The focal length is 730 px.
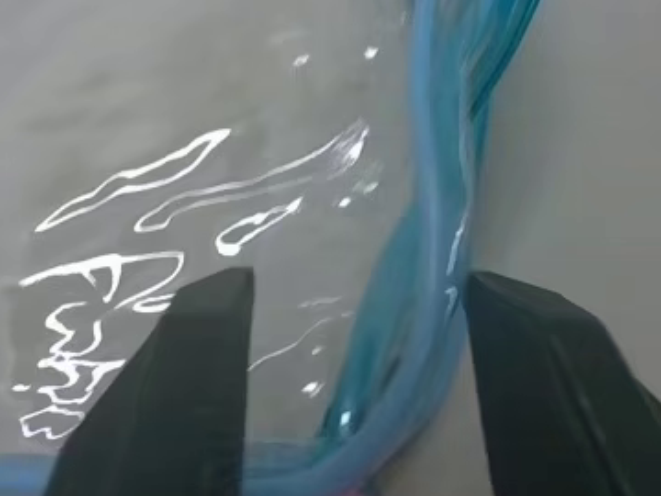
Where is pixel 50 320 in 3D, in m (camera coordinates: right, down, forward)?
(-0.053, 0.014, 0.135)

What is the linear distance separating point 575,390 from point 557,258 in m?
0.054

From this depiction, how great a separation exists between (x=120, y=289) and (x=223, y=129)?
1.51 inches

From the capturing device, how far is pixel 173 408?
0.221ft

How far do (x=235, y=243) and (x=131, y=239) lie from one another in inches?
0.87

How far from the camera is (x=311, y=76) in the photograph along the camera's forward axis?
0.150m

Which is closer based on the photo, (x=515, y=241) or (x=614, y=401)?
(x=614, y=401)

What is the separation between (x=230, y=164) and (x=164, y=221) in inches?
0.69

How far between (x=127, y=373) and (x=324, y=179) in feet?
0.243

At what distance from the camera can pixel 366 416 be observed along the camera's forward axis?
98 millimetres

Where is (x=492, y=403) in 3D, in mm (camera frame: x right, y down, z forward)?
(19, 18, 84)

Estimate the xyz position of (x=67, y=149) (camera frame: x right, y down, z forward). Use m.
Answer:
(-0.052, -0.019, 0.142)

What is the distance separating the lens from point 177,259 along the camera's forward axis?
0.137 m

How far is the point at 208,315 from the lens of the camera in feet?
0.259

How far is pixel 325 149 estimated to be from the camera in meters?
0.143

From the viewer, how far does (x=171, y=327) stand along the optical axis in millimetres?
77

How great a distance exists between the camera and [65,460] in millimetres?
65

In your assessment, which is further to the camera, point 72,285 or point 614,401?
point 72,285

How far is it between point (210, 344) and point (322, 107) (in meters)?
0.083

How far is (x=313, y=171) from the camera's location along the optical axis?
0.463 feet
